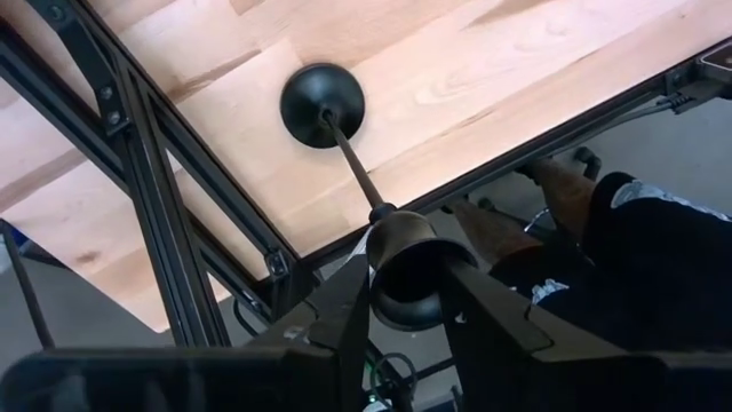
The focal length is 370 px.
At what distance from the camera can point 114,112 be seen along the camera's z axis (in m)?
0.240

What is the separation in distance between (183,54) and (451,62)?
21.6cm

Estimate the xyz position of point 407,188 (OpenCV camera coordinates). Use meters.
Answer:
(0.041, -0.023, 0.387)

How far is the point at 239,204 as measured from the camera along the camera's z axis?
1.139 ft

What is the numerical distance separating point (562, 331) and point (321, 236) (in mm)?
353

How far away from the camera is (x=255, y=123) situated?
0.322 meters

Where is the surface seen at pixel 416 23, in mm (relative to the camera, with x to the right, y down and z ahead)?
(39, -150, 296)

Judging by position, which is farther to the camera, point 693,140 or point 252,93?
point 693,140

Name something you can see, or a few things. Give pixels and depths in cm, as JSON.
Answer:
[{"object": "top cup", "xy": [403, 247], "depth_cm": 9.5}]

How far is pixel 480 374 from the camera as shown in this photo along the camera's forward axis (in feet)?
0.236

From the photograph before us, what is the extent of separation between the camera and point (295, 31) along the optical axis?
0.939 ft

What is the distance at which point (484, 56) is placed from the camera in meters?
0.320

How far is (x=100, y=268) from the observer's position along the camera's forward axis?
0.379m

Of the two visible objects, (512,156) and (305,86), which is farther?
(512,156)

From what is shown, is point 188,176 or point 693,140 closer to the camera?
point 188,176

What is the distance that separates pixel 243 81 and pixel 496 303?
29.0 cm

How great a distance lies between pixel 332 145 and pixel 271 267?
5.23 inches

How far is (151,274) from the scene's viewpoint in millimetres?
392
